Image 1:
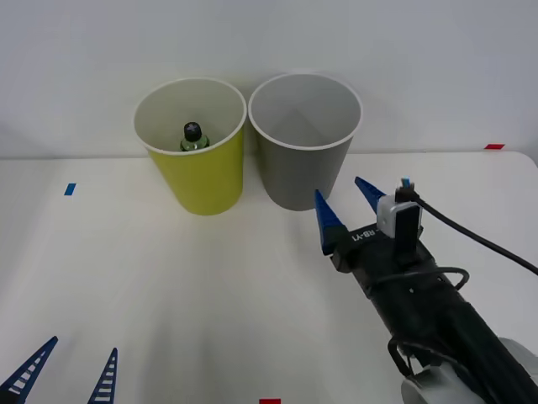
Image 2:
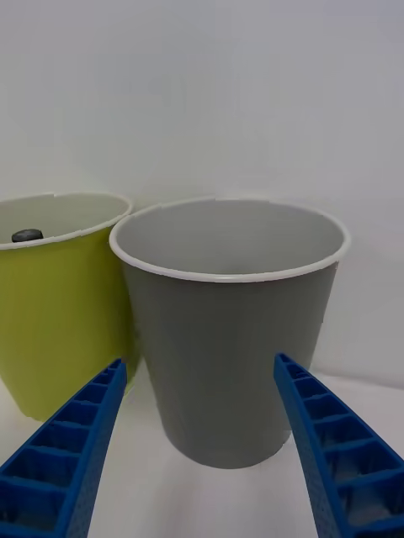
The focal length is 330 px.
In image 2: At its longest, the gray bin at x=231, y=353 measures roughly 0.28 meters.
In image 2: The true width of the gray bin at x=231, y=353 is 0.17 meters.
